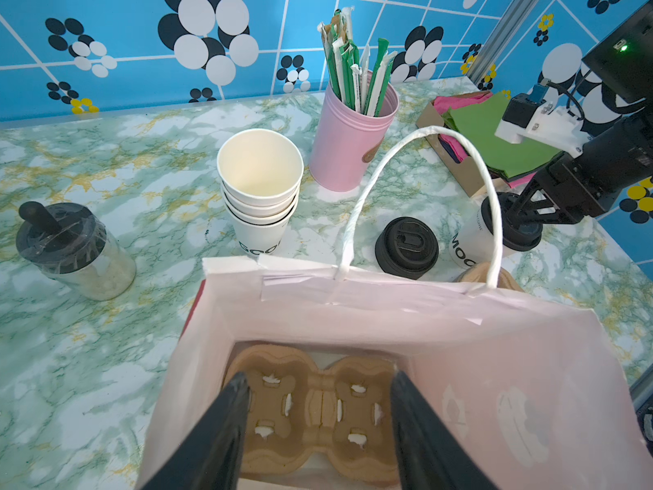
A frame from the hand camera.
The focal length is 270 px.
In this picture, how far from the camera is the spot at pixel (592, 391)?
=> 15.7 centimetres or so.
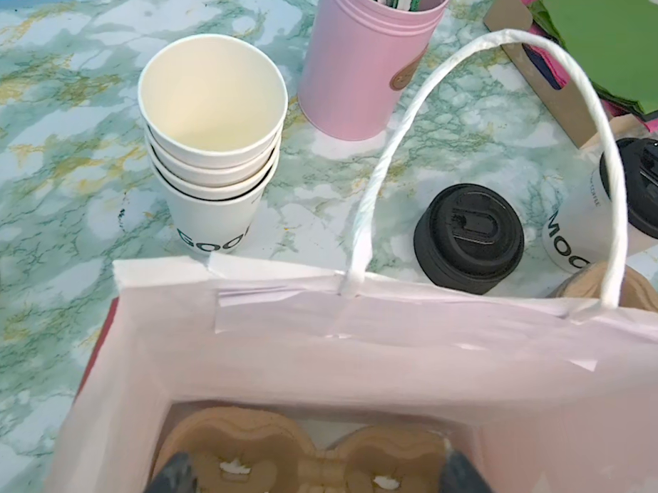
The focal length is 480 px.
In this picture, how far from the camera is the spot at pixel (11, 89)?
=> 42.6 centimetres or so.
